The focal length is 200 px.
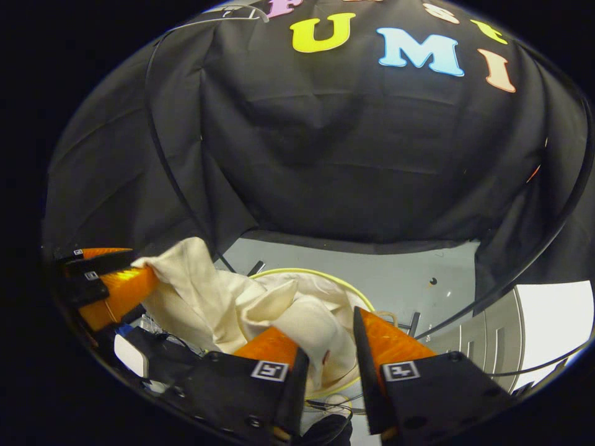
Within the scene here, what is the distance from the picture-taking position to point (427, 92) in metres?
0.419

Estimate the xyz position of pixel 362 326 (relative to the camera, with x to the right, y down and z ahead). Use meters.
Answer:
(0.036, 0.071, 0.100)

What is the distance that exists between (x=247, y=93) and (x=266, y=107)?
118 mm

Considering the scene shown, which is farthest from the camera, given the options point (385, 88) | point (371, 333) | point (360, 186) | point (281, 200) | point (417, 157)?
point (281, 200)

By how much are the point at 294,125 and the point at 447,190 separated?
710mm

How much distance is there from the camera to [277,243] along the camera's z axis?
1141 mm

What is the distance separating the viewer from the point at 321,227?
1.004 m

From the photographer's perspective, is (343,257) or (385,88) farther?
(343,257)

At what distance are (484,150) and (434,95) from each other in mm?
338

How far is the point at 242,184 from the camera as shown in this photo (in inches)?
36.91

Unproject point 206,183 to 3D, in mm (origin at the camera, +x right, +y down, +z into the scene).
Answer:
(-496, -234, 965)

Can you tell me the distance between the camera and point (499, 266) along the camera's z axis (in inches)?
22.42

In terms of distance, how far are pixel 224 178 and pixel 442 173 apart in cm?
100.4

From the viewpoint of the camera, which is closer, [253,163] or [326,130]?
[326,130]

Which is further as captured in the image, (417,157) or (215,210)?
(215,210)

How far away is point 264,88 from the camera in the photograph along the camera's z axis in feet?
1.889

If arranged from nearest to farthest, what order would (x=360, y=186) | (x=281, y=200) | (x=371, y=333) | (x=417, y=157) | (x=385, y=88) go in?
(x=371, y=333)
(x=385, y=88)
(x=417, y=157)
(x=360, y=186)
(x=281, y=200)

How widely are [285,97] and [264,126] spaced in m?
0.159

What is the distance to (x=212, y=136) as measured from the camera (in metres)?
0.790

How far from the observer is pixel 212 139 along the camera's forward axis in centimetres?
79.9

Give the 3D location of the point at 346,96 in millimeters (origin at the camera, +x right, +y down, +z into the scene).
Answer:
(140, -486, 529)

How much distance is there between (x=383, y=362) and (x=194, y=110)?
3.602 ft

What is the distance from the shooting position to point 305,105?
1.944 feet
